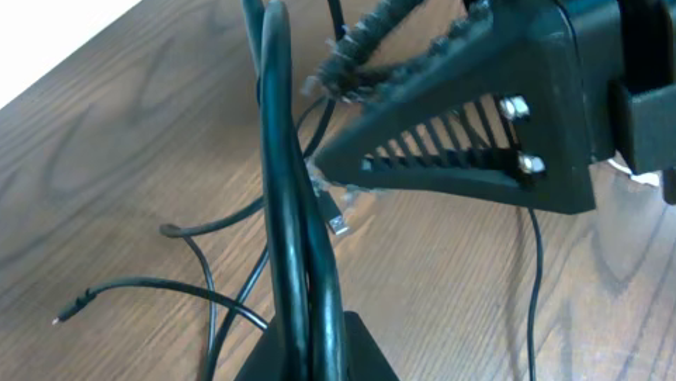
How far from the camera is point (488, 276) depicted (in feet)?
1.346

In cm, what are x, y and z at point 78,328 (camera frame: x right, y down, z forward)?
(-20.1, 10.7, 34.5)

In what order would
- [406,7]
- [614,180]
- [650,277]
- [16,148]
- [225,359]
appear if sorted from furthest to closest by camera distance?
[614,180] → [650,277] → [16,148] → [225,359] → [406,7]

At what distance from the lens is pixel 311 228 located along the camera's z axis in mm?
77

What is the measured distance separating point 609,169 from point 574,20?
445mm

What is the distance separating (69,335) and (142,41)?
0.301 meters

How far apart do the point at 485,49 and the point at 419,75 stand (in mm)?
20

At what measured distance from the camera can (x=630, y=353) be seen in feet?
1.305

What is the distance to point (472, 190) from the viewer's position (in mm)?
142

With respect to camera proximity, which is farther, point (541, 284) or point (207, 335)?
point (541, 284)

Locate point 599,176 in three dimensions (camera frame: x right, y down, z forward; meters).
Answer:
(0.265, -0.015, 0.474)

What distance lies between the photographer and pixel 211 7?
1.662 ft

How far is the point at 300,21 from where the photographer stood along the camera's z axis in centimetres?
51.4

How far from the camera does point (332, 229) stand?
0.408 metres

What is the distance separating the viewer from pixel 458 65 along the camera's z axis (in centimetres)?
11.3

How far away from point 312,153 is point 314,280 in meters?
0.370

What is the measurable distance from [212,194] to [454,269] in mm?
225

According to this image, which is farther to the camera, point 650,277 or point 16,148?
point 650,277

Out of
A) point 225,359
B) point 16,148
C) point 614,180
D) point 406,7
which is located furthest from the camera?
point 614,180

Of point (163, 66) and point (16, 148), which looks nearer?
point (16, 148)

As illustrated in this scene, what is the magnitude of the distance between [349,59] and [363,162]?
4.8 cm

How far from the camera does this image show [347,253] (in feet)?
1.318

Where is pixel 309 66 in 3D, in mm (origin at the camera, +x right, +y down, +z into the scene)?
(-31, -133, 488)
